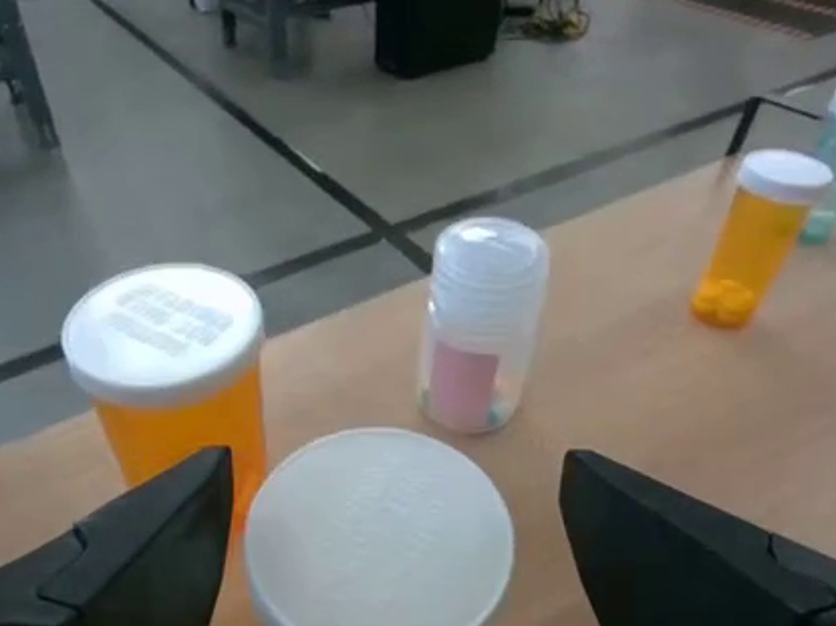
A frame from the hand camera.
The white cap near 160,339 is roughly 4.5 centimeters across.
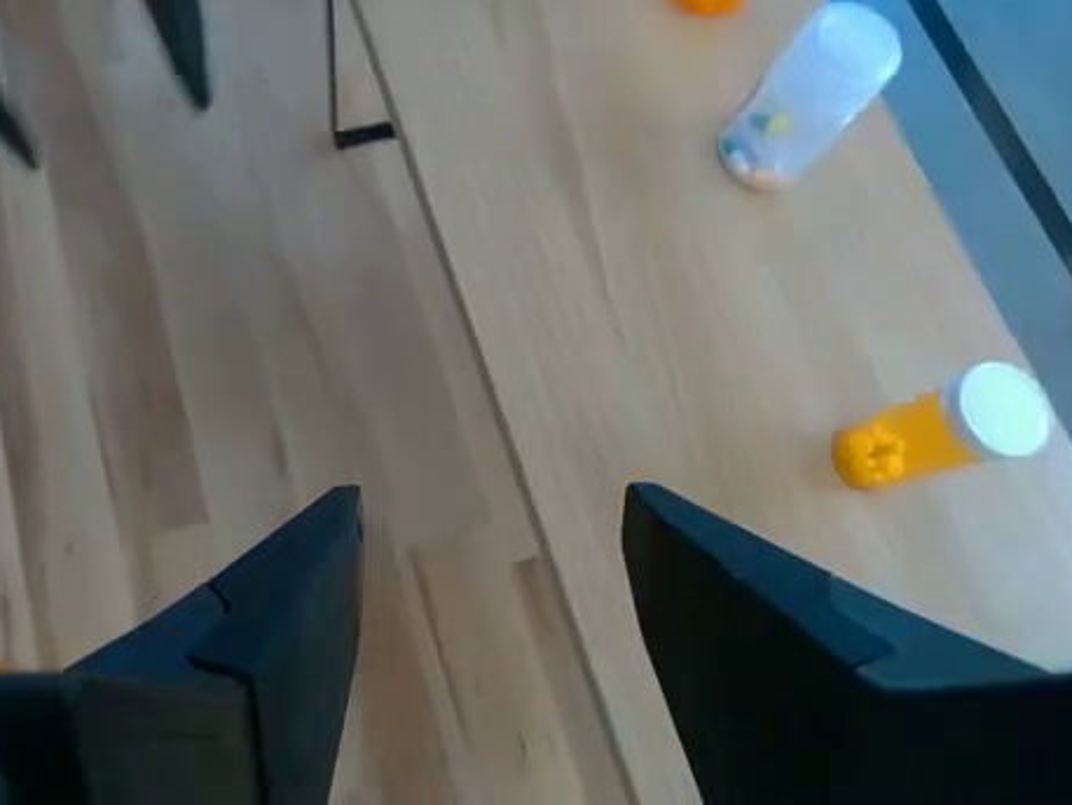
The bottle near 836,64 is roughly 3.2 centimeters across.
